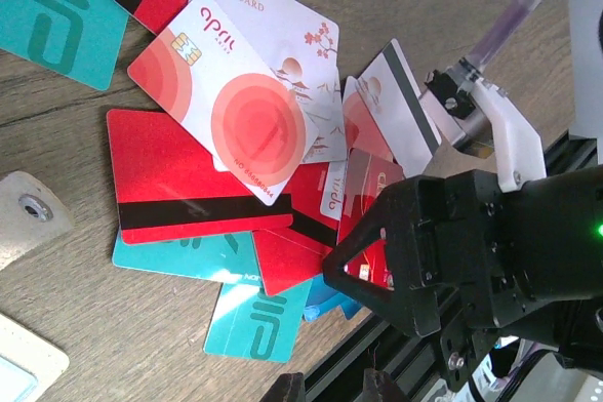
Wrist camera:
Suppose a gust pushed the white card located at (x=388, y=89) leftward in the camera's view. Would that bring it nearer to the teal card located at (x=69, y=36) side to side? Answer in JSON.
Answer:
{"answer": "yes"}
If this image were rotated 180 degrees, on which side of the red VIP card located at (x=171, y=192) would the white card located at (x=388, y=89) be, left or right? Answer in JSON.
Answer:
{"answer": "left"}
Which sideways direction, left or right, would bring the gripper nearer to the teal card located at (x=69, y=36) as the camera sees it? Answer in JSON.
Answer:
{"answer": "left"}
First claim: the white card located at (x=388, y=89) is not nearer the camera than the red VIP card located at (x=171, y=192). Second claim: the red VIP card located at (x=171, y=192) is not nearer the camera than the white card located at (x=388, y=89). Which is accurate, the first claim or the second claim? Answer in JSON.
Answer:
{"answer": "the first claim"}
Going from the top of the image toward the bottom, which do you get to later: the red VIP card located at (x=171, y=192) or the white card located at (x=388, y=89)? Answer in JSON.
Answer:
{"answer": "the red VIP card"}
